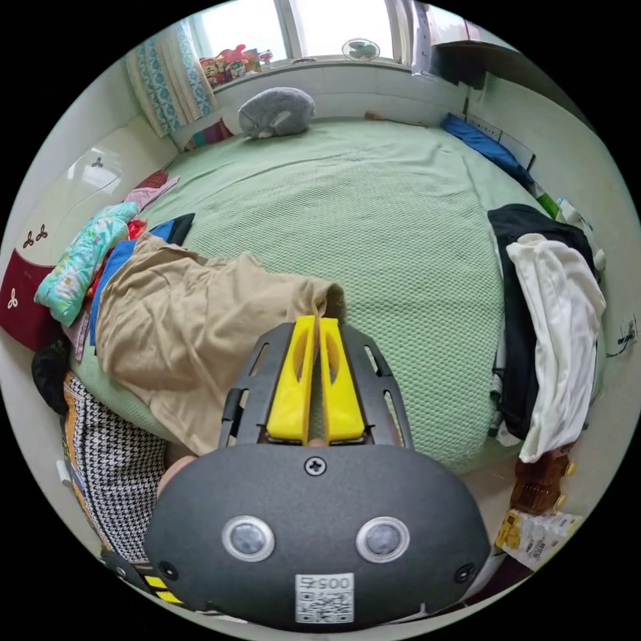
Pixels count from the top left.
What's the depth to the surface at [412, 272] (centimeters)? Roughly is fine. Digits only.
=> 24
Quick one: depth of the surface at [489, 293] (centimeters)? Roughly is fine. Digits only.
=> 22
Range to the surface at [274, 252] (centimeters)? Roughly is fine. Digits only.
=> 30
